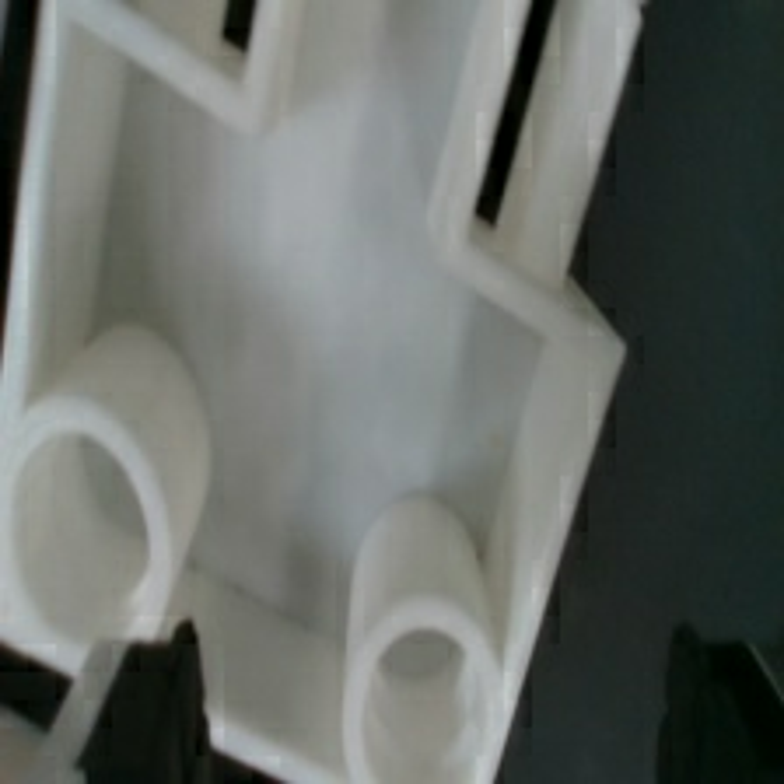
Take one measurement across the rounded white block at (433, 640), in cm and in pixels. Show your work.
Physical size ≈ 2.8 cm
Endpoints: (351, 640), (491, 640)
Apparent size = 491 - 351 = 140 px
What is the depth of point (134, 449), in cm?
10.0
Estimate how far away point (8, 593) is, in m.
0.104
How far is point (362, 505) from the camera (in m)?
0.132
